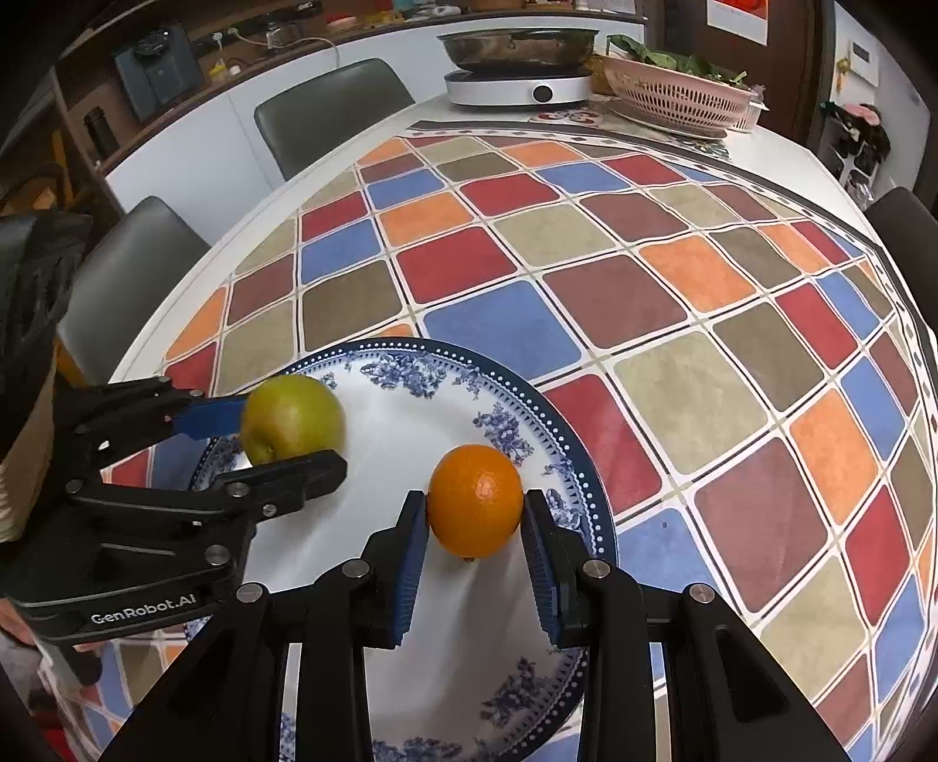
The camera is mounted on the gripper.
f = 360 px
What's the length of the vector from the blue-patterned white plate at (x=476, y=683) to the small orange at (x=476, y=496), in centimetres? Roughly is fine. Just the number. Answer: 8
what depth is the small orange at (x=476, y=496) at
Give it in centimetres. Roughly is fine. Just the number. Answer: 11
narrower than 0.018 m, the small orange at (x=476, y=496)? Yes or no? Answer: no
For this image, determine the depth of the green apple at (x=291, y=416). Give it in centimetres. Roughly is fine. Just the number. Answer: 13
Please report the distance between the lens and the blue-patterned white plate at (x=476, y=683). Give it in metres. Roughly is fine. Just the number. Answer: 0.11
